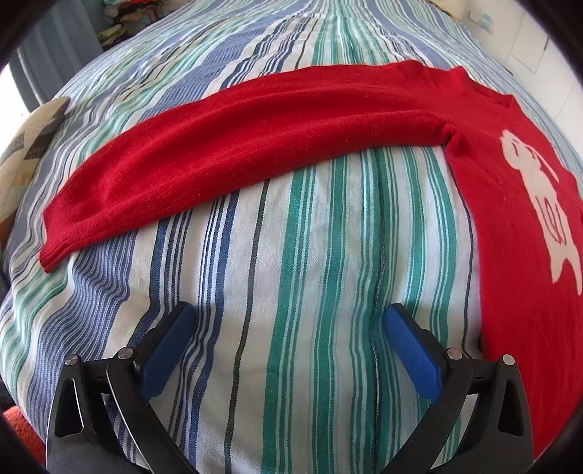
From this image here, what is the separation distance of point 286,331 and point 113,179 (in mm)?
147

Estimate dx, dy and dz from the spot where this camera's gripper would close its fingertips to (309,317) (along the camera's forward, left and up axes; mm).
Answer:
(-41, -9, 4)

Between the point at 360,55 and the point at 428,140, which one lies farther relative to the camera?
the point at 360,55

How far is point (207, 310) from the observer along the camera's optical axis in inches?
3.65

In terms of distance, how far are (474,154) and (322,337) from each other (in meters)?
0.17

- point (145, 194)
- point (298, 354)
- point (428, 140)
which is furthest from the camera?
point (428, 140)

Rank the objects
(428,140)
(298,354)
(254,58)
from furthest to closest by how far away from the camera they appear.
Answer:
(254,58)
(428,140)
(298,354)

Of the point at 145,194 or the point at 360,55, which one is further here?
the point at 360,55

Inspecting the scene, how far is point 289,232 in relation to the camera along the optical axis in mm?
104

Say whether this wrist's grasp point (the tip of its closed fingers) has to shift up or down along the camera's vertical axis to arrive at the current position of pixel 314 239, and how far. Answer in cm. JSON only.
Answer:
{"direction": "up", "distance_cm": 3.6}

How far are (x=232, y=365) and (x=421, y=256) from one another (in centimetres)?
10.0

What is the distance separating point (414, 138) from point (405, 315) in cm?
11.4

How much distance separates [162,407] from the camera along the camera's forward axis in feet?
0.22

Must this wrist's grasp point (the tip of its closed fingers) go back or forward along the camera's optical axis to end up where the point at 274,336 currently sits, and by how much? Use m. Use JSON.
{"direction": "back", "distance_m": 0.043}

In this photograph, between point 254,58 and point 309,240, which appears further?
point 254,58

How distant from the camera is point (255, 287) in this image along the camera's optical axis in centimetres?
9.5

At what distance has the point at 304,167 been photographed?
0.12m

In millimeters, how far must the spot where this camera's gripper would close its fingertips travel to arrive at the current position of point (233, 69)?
220

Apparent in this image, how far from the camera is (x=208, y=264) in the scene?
0.10 m

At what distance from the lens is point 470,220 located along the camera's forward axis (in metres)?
0.10

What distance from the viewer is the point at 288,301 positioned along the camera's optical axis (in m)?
0.09

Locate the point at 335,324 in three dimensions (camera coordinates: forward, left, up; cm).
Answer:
(8.8, -1.9, -3.4)

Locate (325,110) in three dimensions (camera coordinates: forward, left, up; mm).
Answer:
(130, -25, 86)

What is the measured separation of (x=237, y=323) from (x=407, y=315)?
72 millimetres

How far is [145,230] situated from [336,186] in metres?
0.10

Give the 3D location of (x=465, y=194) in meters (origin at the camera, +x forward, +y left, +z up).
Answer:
(0.110, -0.114, 0.030)

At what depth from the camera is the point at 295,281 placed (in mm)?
96
